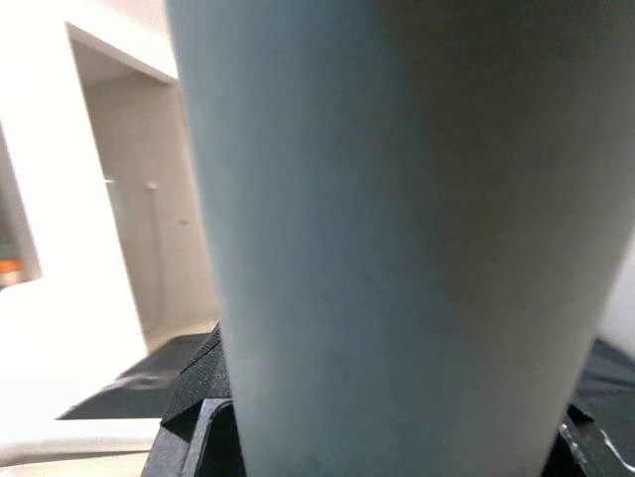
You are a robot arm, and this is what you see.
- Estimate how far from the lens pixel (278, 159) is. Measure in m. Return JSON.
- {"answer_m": 0.049}
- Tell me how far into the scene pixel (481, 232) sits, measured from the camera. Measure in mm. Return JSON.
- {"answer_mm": 48}
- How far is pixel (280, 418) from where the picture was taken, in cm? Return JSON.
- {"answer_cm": 6.2}
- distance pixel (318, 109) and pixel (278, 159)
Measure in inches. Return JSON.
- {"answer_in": 0.3}
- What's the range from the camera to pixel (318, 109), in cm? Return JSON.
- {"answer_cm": 4.6}
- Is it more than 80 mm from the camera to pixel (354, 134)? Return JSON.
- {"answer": false}
